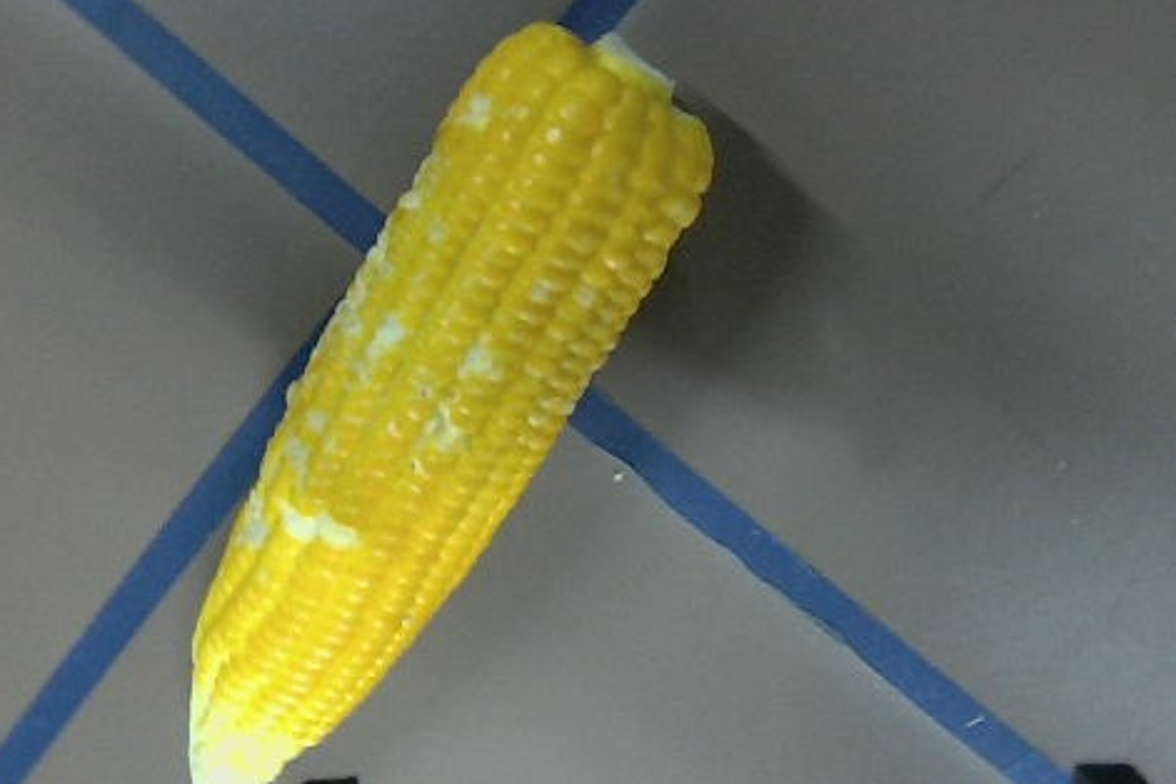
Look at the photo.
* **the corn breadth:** 4.8 cm
